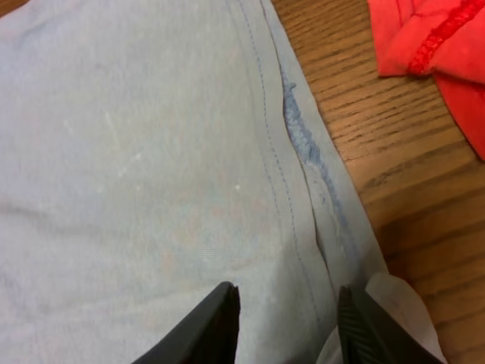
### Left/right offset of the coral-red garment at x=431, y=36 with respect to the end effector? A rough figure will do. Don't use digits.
right five centimetres

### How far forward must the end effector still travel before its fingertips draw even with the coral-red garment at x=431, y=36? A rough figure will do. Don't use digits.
six centimetres

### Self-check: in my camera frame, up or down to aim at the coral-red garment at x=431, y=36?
up

